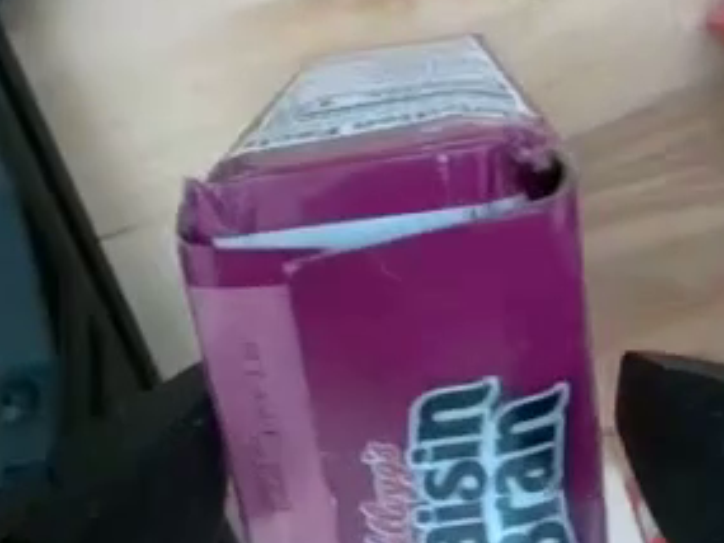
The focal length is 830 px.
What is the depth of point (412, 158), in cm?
7.3
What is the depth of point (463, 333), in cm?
7.8
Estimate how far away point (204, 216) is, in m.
0.077
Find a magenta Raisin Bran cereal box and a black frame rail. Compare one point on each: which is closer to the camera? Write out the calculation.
Magenta Raisin Bran cereal box: pixel (407, 419), depth ~ 8.0 cm
Black frame rail: pixel (11, 295), depth ~ 16.8 cm
Comparison: 8.0 < 16.8
Answer: magenta Raisin Bran cereal box
